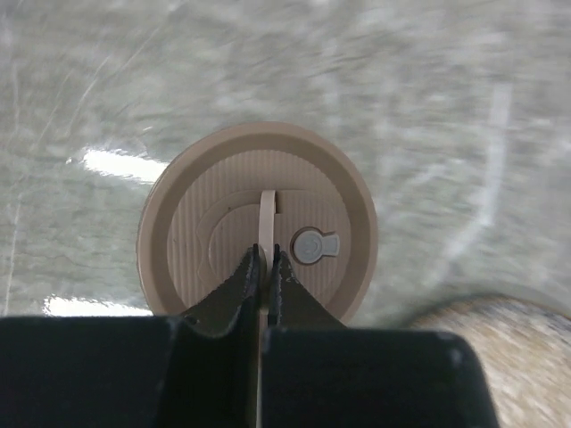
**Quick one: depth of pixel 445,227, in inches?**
Looking through the camera, pixel 445,227 is about 9.4 in away.

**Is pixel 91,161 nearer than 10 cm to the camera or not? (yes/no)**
No.

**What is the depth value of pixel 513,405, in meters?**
Pixel 513,405 sits 0.247 m from the camera.

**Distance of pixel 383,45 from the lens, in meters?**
Measured from the camera, pixel 383,45 is 0.221 m away.

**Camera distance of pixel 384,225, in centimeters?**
The camera sees pixel 384,225 at a depth of 22.7 cm.

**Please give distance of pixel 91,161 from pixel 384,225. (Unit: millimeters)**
The straight-line distance between pixel 91,161 and pixel 384,225 is 177 mm.

